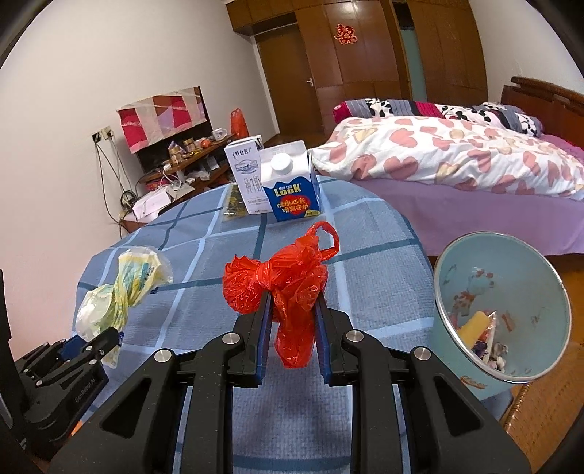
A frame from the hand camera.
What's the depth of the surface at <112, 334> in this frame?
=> 14.9 centimeters
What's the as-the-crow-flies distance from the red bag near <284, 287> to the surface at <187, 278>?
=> 23.7 centimeters
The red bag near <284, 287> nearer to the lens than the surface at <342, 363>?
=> No
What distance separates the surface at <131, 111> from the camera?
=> 108.4 centimeters
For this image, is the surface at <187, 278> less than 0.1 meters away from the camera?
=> No
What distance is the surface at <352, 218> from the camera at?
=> 30.5 centimeters
